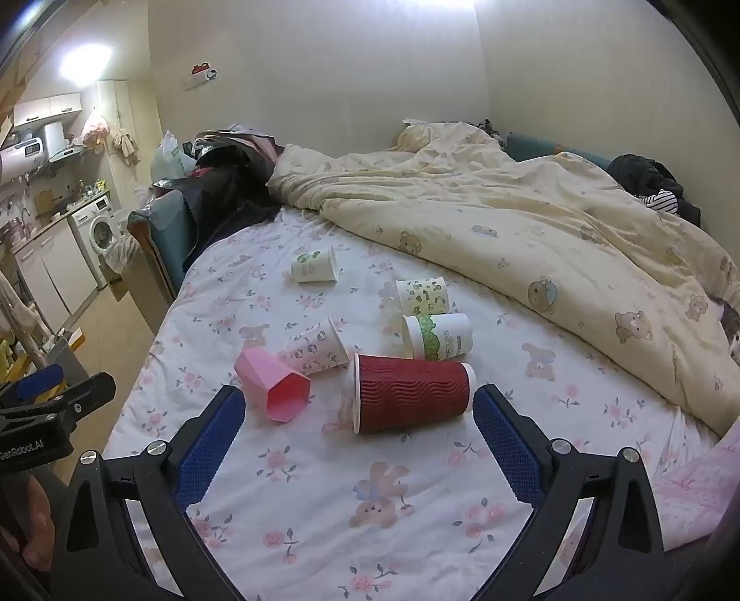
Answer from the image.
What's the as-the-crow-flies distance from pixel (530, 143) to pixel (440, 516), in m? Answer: 1.513 m
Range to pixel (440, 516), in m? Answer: 0.205 m
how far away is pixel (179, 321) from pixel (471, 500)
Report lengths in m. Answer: 0.540 m
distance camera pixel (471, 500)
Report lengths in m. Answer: 0.212 m
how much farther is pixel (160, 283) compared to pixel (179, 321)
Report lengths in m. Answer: 0.120 m
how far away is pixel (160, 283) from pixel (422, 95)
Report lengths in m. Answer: 1.641 m
